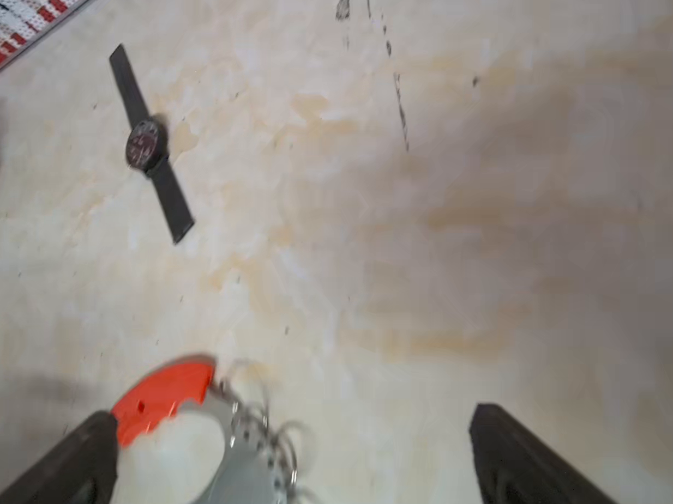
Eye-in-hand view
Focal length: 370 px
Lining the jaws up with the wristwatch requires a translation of 5 inches to the left and 1 inch up.
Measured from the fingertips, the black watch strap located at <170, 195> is 8 inches away.
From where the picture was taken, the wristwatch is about 11 inches away.
